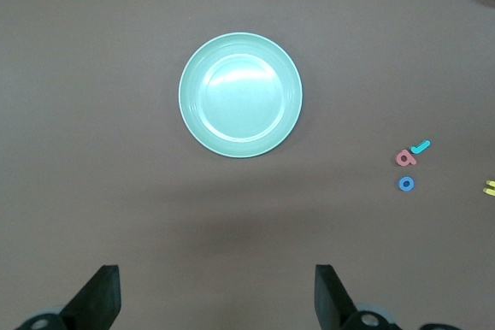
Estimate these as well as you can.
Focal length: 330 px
Please find the distance between the green plate located at (239, 94) and the gripper's fingertips.
[A] 10.4cm
[B] 20.7cm
[C] 41.1cm
C

